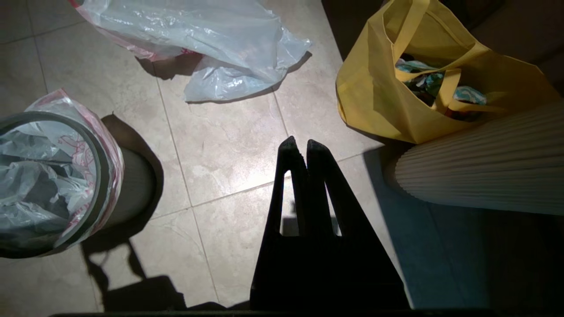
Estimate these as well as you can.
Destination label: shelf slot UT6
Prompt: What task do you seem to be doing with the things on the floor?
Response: Possibly picking up a plastic bag

Prompt: What is the distance between the bin at (100,167) and the point at (52,189), measured point to point?
Response: 0.167 m.

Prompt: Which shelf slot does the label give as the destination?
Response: UT6

Prompt: I need to know if the bin at (100,167) is closer than 0.2 m to the camera. Answer yes or no.
Response: No.

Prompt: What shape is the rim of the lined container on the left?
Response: Round

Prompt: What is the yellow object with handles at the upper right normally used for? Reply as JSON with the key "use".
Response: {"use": "carrying items"}

